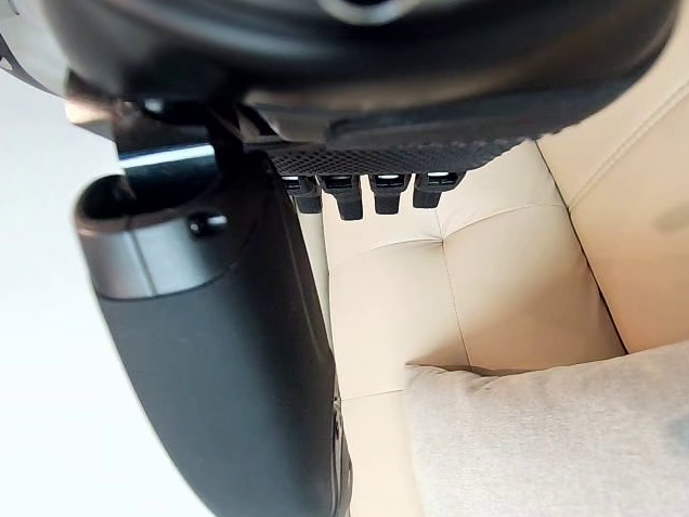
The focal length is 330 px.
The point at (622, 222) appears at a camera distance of 365 mm.
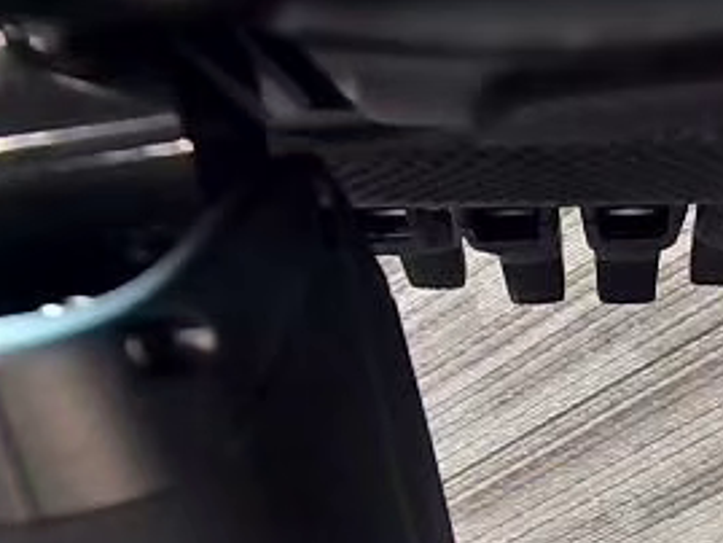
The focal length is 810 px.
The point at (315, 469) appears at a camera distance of 61 mm.
